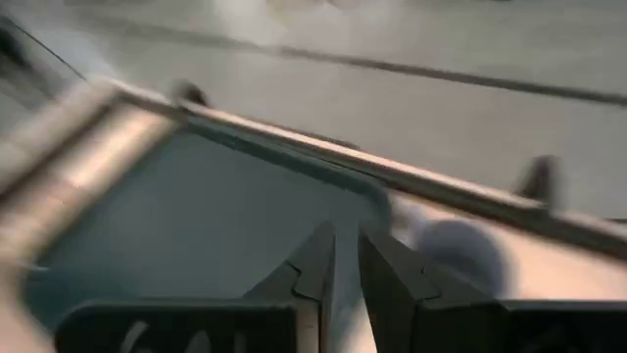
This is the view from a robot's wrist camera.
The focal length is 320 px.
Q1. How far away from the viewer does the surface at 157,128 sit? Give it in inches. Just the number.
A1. 23.9

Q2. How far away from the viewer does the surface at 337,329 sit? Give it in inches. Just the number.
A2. 13.0

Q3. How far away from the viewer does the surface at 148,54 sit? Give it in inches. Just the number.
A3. 106.3

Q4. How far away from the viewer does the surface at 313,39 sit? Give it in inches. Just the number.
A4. 90.6

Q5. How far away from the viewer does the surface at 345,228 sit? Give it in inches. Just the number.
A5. 16.0

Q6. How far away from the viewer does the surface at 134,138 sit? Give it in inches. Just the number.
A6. 23.8

